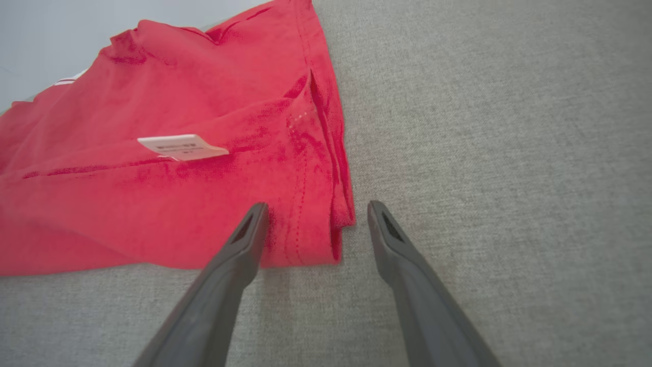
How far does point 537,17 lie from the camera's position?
14.9 cm

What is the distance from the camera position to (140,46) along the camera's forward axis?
0.727 ft

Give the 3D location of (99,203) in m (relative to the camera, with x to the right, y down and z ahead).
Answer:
(-0.138, 0.000, 0.147)

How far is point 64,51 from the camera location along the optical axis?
491 millimetres

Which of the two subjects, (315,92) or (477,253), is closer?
(477,253)

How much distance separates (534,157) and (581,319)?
0.211ft

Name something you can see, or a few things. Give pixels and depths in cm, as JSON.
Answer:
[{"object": "small white label", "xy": [181, 147], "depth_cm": 12.9}, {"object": "garment", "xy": [178, 102], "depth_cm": 18.6}]

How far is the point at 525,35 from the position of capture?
14.2 centimetres

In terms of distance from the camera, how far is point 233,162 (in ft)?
0.456

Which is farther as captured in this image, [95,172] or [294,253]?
[95,172]

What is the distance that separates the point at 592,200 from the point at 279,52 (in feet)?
0.663

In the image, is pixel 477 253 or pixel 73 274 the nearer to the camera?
pixel 477 253

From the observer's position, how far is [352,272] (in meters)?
0.102

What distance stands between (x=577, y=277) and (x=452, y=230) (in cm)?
4.3

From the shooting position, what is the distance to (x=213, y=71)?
0.181m

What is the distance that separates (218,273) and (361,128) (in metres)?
0.100

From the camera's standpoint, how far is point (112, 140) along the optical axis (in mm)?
181

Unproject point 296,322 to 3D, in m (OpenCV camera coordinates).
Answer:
(-0.012, 0.048, 0.099)
